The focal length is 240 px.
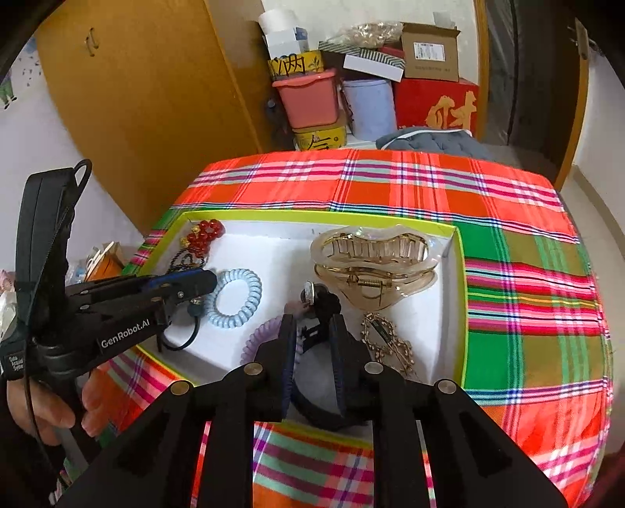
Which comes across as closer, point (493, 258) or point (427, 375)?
point (427, 375)

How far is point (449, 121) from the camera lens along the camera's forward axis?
78.5cm

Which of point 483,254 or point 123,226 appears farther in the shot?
point 123,226

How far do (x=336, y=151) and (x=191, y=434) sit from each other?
0.334 m

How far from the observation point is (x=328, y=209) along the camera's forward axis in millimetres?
238

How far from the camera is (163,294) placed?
13.5 centimetres

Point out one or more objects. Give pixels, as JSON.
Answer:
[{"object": "plaid tabletop", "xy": [527, 274]}, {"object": "black hair tie", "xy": [316, 414]}]

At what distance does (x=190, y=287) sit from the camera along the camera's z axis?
16.2 centimetres

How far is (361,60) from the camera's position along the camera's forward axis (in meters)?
0.590

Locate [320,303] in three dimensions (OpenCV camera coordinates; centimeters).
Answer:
(0.6, 2.8, 15.8)

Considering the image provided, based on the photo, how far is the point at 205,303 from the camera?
0.194 metres

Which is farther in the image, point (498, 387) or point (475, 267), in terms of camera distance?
point (475, 267)

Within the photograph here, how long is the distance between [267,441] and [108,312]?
0.407ft

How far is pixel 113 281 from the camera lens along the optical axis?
145 millimetres

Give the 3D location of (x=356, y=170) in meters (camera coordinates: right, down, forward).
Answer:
(0.054, -0.110, 0.271)

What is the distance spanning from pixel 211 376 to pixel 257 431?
0.055 meters

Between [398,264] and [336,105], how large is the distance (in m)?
0.849

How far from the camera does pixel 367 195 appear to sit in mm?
242
